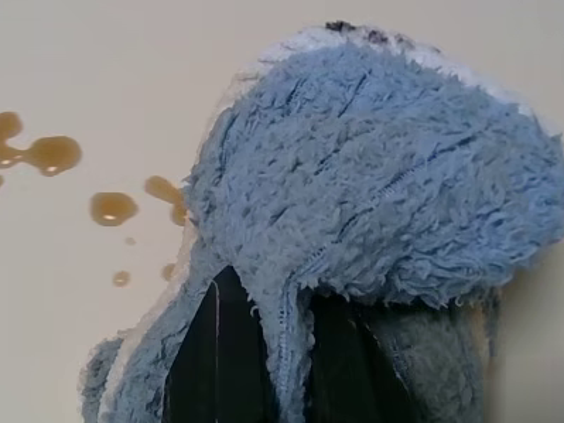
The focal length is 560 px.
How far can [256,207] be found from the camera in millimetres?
105

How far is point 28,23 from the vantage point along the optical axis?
0.196 meters

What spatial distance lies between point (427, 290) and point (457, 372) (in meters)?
0.016

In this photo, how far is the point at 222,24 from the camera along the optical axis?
17.9 centimetres

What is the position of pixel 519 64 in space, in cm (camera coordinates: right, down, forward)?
(6.3, -3.9, 15.7)

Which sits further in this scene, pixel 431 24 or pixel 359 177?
pixel 431 24

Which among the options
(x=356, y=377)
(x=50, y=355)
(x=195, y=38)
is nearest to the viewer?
(x=356, y=377)

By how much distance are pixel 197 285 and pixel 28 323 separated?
0.166ft

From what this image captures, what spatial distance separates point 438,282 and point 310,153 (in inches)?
1.33

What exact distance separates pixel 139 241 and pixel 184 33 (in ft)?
0.246

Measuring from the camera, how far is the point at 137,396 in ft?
0.323

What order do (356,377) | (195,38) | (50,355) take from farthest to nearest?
(195,38) → (50,355) → (356,377)

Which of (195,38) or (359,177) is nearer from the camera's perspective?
(359,177)

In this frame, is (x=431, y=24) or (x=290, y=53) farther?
(x=431, y=24)

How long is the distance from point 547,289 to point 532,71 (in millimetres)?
62

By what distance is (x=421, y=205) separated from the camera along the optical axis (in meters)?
0.104

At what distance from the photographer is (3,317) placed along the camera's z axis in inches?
5.14

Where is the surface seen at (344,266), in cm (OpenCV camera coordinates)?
(1.1, 1.0, 10.0)

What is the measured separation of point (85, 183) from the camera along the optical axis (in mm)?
154

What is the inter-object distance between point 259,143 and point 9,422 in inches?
3.24

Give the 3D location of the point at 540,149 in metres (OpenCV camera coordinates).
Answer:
(0.048, -0.011, 0.110)

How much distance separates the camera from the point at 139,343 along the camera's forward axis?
103 millimetres

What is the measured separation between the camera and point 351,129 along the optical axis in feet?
0.352
